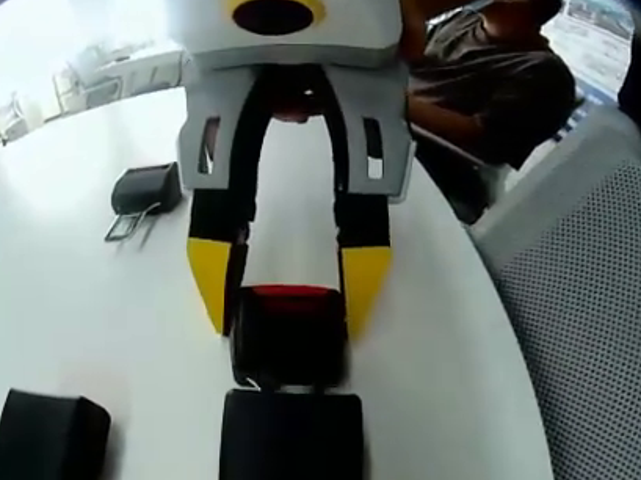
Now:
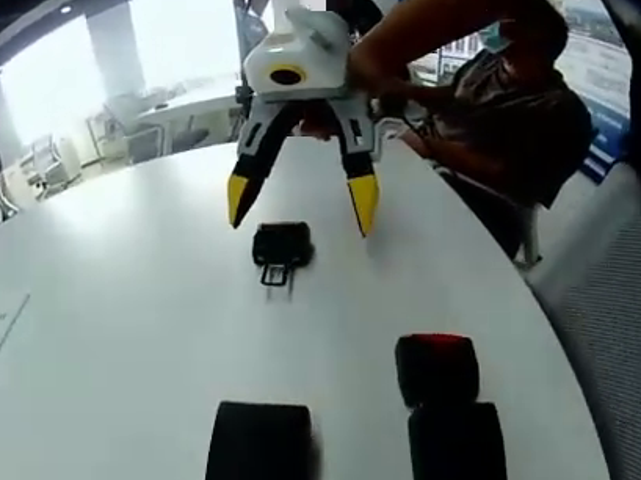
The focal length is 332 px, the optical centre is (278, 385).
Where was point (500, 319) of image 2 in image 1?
[419, 275]
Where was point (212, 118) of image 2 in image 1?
[174, 70]
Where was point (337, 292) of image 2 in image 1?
hidden
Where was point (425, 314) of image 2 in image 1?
[306, 265]
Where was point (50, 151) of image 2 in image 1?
[13, 108]
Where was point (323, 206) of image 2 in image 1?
hidden
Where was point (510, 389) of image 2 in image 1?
[415, 372]
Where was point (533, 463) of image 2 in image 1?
out of view
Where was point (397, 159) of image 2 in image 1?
hidden
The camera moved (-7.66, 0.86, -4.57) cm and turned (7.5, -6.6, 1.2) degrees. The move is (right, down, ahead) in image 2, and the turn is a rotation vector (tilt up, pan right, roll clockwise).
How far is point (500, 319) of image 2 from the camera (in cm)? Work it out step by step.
Same point in image 1: (419, 275)
Lens distortion: too large to triangulate
Depth ≈ 22.7 cm
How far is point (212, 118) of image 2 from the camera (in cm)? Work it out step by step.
Same point in image 1: (174, 70)
Lens distortion: too large to triangulate
Depth ≈ 166.1 cm
